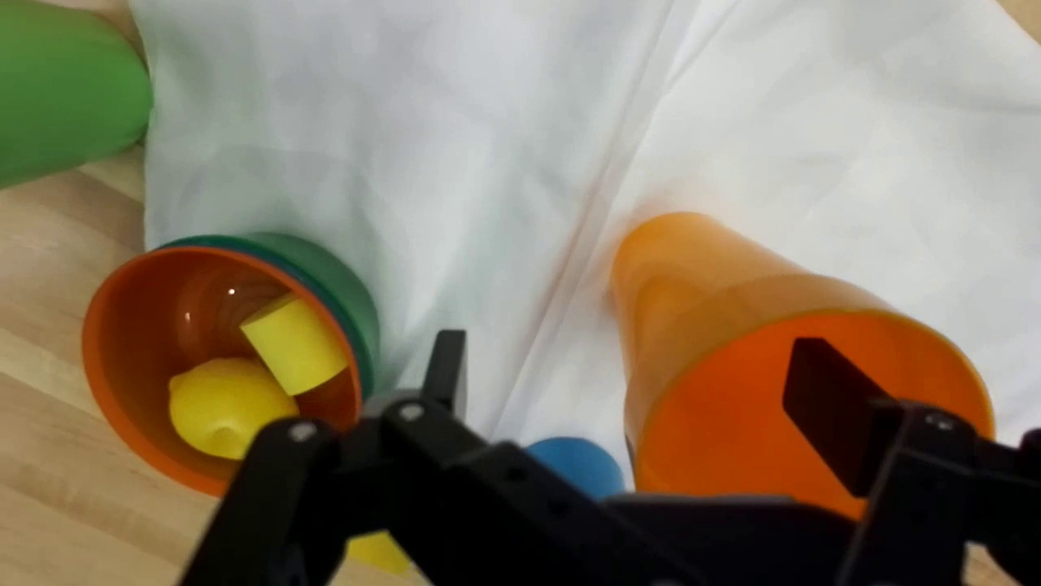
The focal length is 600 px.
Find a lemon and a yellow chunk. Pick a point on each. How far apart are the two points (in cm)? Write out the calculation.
Lemon: pixel (232, 408), depth ≈ 25.8 cm
Yellow chunk: pixel (296, 345), depth ≈ 24.5 cm
Gap across the image ≈ 4.3 cm
Depth gap = 25.8 - 24.5 = 1.3 cm
Straight-line distance = √(gap across the image² + depth gap²) = √(4.3² + 1.3²) = 4.5 cm
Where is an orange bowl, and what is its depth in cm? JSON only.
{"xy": [151, 318], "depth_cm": 27.6}
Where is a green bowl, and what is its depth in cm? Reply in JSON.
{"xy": [346, 297], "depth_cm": 26.0}
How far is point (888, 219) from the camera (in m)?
0.275
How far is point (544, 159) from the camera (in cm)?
26.2
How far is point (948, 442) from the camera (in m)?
0.109
